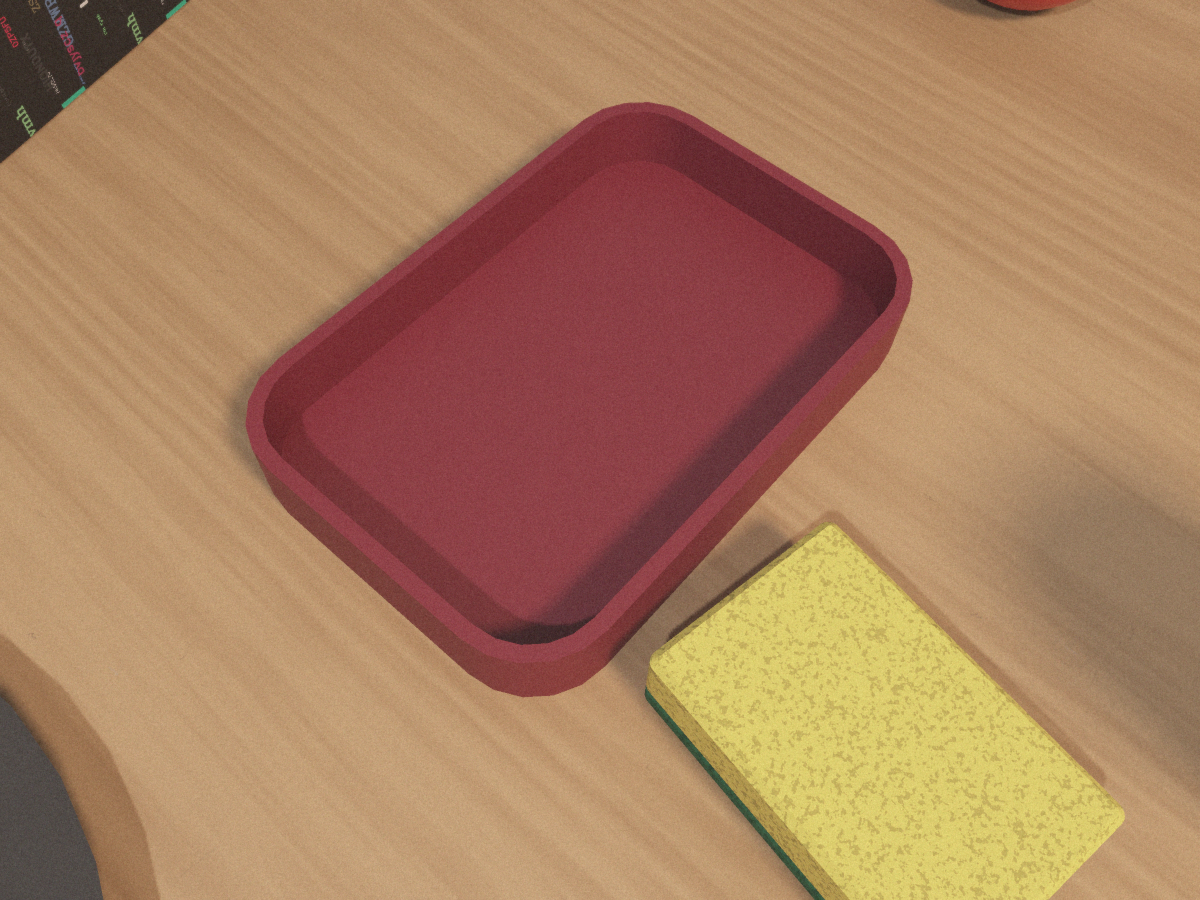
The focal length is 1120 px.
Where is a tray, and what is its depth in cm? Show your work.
Location: (578, 390)
Endpoints: (436, 235), (742, 516)
Apparent span = √((742 - 436)² + (516 - 235)²) = 415 px
Actual span ≈ 11.6 cm
Distance = focal length × actual span / apparent span = 1120 × 11.6 / 415 = 31.3 cm
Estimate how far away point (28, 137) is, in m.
0.36
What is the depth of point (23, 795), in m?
0.24
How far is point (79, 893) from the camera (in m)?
0.23
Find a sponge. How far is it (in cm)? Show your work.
Location: (873, 739)
Endpoints: (775, 852), (969, 656)
Apparent span = √((969 - 775)² + (852 - 656)²) = 276 px
Actual span ≈ 6.2 cm
Distance = focal length × actual span / apparent span = 1120 × 6.2 / 276 = 25.2 cm
